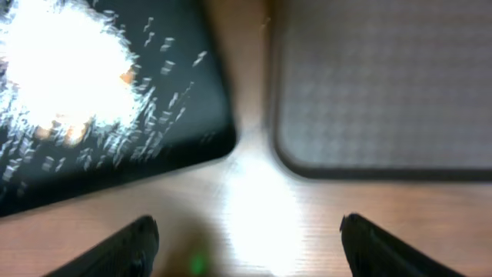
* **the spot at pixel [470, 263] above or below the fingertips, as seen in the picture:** Below.
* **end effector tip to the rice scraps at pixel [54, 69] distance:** 222 millimetres.
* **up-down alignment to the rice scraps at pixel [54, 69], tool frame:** 33 millimetres up.
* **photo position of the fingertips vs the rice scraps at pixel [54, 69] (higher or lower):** Lower.
